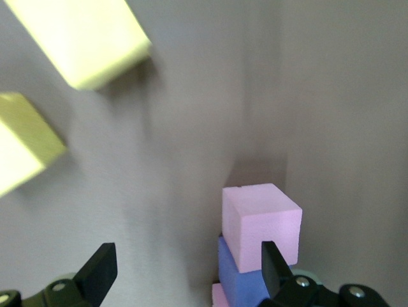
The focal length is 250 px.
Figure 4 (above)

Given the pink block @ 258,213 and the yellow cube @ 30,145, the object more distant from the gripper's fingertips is the yellow cube.
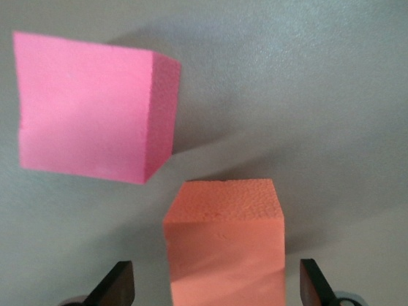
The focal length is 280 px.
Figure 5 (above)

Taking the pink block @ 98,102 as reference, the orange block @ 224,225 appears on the right side in the photo.
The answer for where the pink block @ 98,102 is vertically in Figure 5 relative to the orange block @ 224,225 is up.
